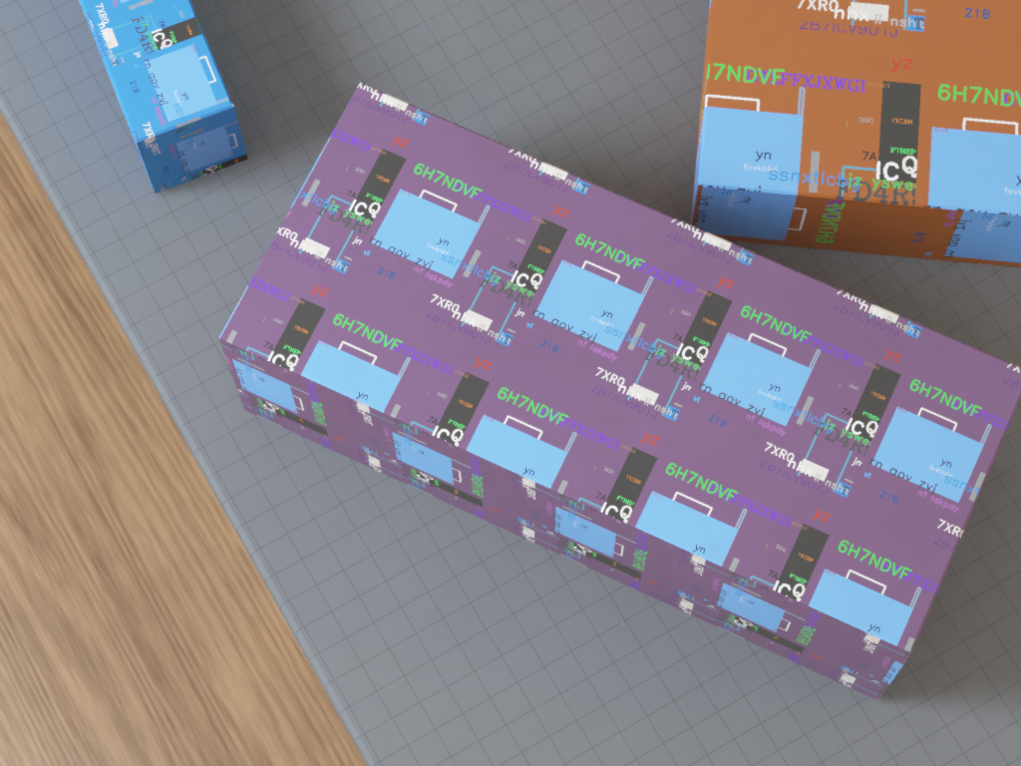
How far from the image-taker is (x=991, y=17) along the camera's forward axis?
862mm

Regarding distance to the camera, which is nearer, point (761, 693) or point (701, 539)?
point (701, 539)

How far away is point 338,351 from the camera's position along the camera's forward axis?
790 millimetres

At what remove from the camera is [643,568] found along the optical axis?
0.810 meters

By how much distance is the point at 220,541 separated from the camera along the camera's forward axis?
1.575 m

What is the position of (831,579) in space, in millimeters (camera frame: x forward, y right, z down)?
(763, 104, 64)

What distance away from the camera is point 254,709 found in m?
1.537

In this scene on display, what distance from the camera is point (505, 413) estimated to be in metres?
0.782

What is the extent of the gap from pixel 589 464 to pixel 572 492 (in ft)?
0.037

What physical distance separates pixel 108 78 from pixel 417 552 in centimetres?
22.7

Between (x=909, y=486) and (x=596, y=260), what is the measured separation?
0.130 metres

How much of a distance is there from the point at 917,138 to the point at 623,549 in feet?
0.613

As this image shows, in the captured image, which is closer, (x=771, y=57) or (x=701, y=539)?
(x=701, y=539)

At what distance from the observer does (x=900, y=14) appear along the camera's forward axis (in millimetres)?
863

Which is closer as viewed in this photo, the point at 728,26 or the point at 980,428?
the point at 980,428

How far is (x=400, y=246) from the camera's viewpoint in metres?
0.802

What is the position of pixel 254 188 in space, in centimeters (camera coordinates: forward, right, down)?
(89.5, -9.8, -7.5)

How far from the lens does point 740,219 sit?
2.839ft

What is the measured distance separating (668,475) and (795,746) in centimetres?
11.8

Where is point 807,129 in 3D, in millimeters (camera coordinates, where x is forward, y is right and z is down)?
(847, 107, -92)

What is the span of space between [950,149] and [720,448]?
0.154 meters
